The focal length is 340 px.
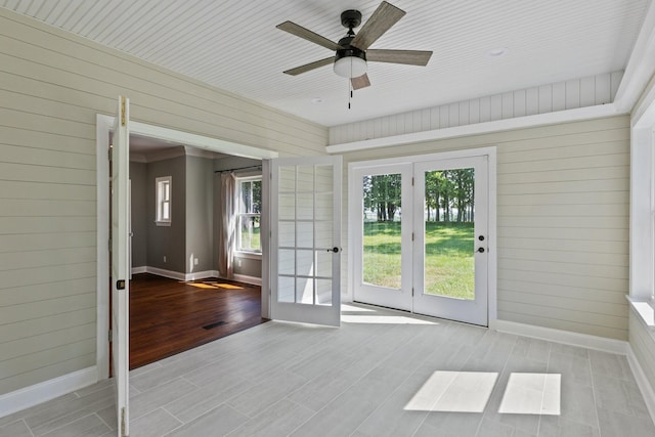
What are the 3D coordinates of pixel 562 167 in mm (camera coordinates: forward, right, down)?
(3494, 2417, -527)

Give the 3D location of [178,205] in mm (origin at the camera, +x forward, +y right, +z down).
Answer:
(7070, -3101, -277)

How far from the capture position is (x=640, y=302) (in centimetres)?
296

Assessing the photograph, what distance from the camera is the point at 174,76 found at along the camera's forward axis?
10.8ft

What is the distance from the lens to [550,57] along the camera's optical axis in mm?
2965

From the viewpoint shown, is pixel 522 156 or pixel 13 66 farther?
pixel 522 156

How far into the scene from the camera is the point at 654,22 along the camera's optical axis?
1878 millimetres

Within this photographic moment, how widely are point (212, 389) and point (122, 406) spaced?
0.72m

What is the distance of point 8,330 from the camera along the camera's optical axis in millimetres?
2342

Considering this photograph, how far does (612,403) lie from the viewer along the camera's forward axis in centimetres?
239

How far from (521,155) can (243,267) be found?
5157mm

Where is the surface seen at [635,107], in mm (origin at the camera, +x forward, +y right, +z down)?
(2994, 2712, -975)

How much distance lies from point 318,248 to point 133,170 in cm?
561

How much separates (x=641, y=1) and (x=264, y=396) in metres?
3.66

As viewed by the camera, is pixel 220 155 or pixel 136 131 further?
pixel 220 155

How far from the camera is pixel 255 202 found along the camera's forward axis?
6.73 m

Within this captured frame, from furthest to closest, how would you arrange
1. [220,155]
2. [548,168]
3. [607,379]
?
[220,155], [548,168], [607,379]

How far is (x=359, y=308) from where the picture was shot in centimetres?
483

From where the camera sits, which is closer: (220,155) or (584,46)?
(584,46)

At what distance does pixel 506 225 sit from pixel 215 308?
3915 millimetres

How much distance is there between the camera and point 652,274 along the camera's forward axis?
9.66ft

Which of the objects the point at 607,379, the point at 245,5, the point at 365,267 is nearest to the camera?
the point at 245,5

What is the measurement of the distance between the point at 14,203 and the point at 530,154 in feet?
15.1
